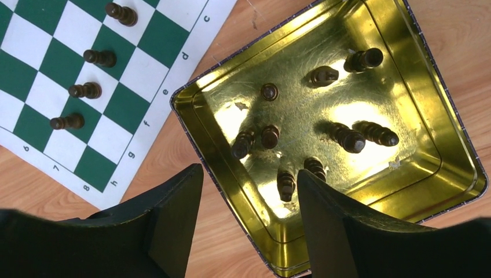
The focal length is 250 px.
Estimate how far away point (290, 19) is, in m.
0.161
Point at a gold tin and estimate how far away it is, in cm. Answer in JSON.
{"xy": [418, 178], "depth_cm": 22.2}
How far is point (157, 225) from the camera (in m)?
0.079
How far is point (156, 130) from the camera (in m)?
0.240
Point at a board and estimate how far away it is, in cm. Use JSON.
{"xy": [91, 156], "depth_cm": 25.2}
